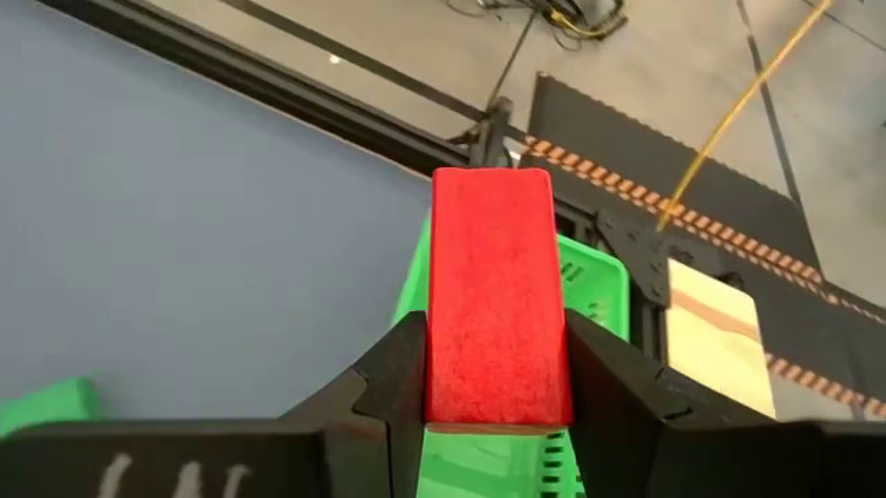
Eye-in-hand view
(1) Which appears later when sweeping across the photo from left to right, the green block at (x=62, y=401) or the red block at (x=496, y=336)?
Solution: the red block
(2) Pushing the red block at (x=496, y=336) in a straight line until it touches the green block at (x=62, y=401): which way does the red block at (x=496, y=336) travel in the camera's view, right or left?
Solution: left
